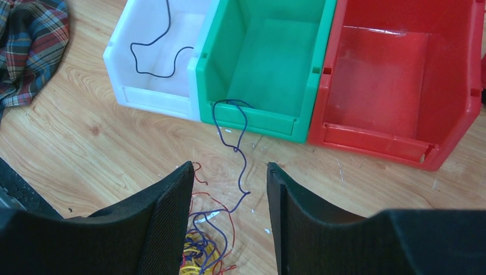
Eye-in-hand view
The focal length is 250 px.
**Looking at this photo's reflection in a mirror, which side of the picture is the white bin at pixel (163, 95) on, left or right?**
Right

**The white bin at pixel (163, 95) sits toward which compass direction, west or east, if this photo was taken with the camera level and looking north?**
West

